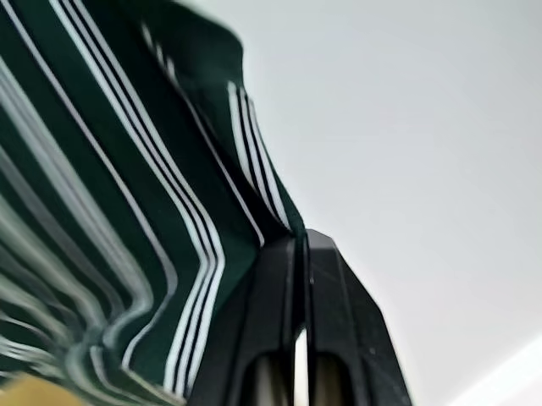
Of the spot at pixel x=57, y=369 and the spot at pixel x=89, y=105, which lies nearer to the camera? The spot at pixel x=89, y=105.
Tell me the distance between the camera and the T-shirt at x=110, y=194. Say it as you would aloud. Thirteen centimetres.
If you measured straight from the T-shirt at x=110, y=194 to the spot at pixel x=99, y=154 with a ruler, what would you get? Say it as you would aloud. Two centimetres.
Say how far the spot at pixel x=89, y=105 is from the spot at pixel x=57, y=369. Say it as you would aloud. Fifteen centimetres.
Taking depth into account, what's the distance between the spot at pixel x=28, y=140 and the spot at pixel x=39, y=189? Say it as you would aloud. Two centimetres.
For this image, determine the depth of the spot at pixel x=29, y=244. Say it as you would aloud. Thirteen centimetres.
Could you estimate how far the spot at pixel x=45, y=179 is from the camera? Say it as you would aloud. Twelve centimetres.
